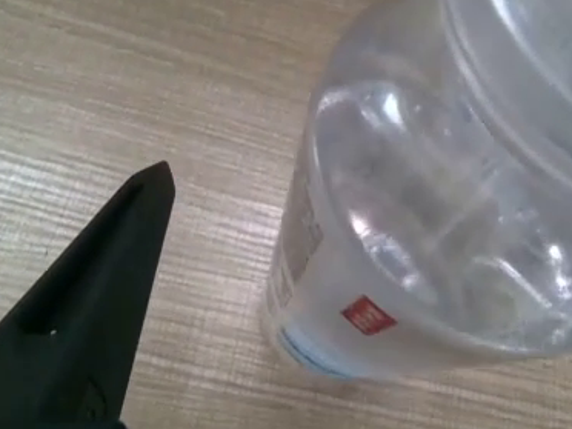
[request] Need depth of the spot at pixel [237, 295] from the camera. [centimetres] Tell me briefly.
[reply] About 21.2 cm.
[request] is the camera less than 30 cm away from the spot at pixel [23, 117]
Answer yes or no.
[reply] Yes
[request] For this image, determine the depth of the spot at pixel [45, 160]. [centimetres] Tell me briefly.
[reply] Looks like 22.0 cm.
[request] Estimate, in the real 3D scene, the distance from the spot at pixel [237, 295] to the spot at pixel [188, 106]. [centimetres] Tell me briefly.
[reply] About 9.0 cm, straight-line.
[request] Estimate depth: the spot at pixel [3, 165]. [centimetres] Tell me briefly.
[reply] About 21.8 cm.
